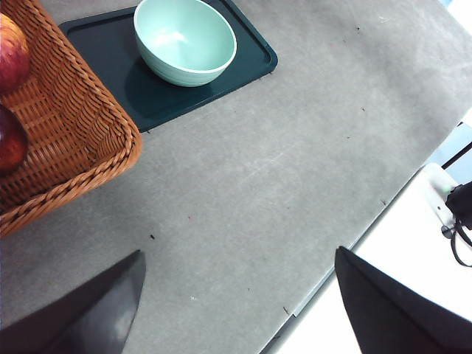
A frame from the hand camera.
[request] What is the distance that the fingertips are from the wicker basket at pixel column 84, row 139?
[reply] about 27.6cm
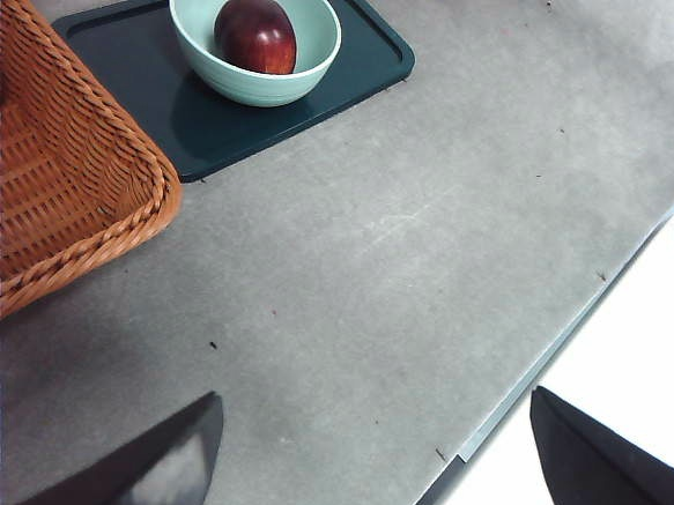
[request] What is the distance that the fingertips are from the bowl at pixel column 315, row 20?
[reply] about 37.6cm
